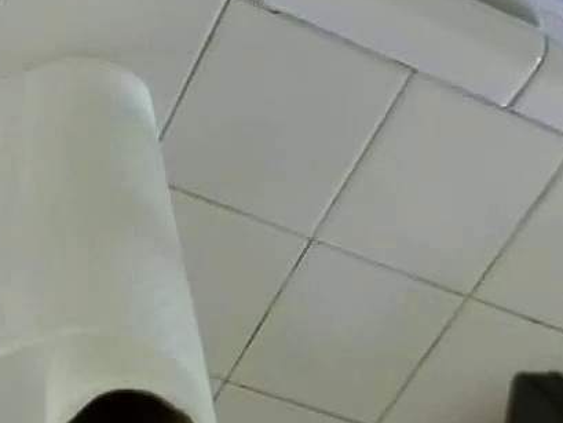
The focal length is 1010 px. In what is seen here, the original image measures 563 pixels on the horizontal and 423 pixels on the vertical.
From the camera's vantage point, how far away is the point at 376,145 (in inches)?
23.56

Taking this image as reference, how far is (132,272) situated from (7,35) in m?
0.217

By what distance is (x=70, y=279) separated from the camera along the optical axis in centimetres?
35.0

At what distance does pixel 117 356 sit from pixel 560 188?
386mm

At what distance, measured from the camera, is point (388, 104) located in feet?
1.927

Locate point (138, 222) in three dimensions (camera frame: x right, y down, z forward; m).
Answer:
(-0.056, 0.004, 0.399)

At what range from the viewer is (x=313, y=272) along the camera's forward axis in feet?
2.074

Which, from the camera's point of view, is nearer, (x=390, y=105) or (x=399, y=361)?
(x=390, y=105)

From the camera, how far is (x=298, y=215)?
24.05 inches

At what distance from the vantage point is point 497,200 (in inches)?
24.85

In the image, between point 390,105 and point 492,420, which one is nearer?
point 390,105

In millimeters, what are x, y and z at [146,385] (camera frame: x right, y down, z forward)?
(-41, 54, 311)

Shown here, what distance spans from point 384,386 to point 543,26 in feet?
0.794

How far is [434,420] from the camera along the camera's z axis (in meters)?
0.707

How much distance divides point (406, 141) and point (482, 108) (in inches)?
1.67

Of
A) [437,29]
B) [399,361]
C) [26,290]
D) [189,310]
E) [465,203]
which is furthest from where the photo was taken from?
[399,361]

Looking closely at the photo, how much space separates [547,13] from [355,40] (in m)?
0.127

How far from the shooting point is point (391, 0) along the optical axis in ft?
1.824

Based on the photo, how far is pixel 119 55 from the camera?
0.542 m

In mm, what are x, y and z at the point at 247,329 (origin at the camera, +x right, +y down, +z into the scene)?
(-22, 74, 642)

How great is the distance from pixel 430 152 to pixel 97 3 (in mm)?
208

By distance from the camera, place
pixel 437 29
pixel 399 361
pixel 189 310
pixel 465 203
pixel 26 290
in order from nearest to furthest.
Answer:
pixel 26 290 < pixel 189 310 < pixel 437 29 < pixel 465 203 < pixel 399 361

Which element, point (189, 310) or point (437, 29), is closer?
point (189, 310)
